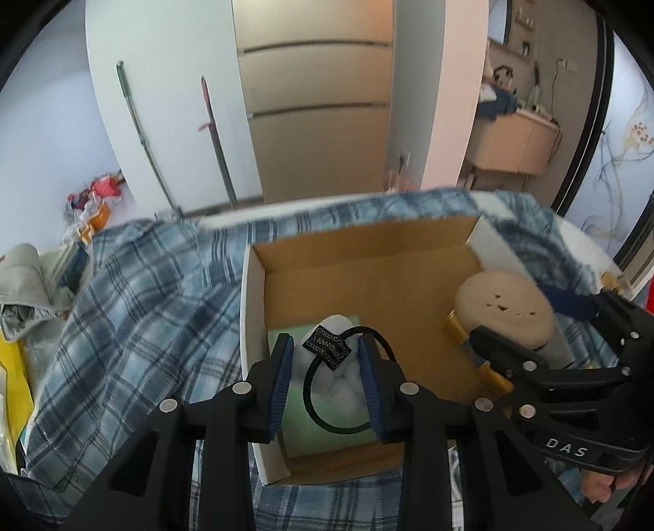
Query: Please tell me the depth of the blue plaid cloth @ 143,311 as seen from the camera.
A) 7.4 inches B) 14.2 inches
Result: A
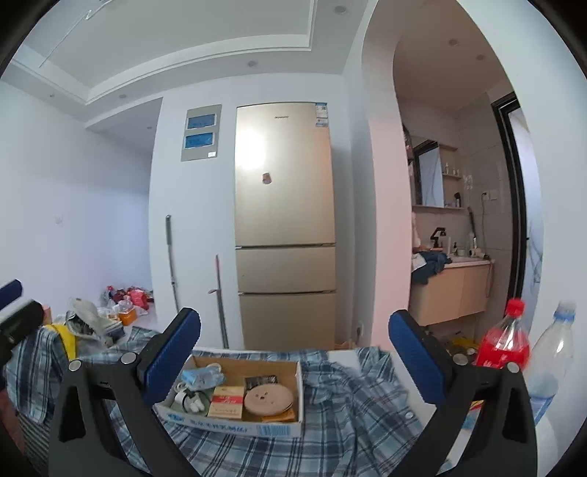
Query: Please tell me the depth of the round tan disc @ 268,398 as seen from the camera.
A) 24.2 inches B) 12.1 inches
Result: B
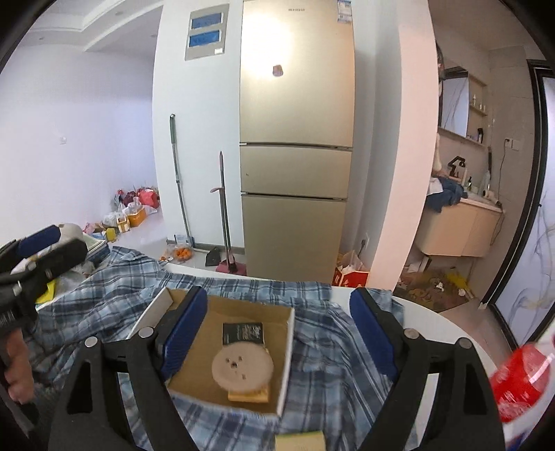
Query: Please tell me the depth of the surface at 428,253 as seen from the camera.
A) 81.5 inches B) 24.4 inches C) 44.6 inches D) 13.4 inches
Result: C
